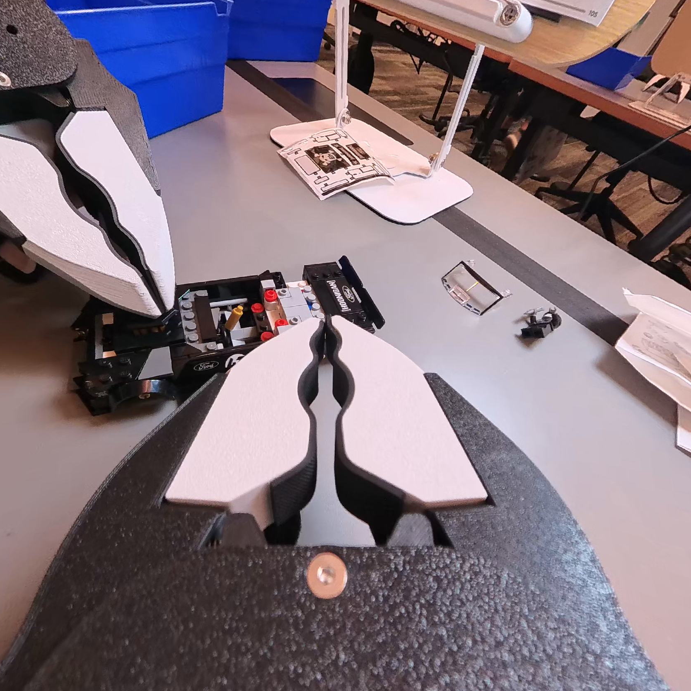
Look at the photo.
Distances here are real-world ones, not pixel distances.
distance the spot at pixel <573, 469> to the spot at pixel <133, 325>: 0.27 m
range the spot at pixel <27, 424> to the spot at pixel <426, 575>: 0.19 m
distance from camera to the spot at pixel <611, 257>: 0.40 m
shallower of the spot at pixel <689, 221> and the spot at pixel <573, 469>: The spot at pixel <573, 469>
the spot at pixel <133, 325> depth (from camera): 0.16 m
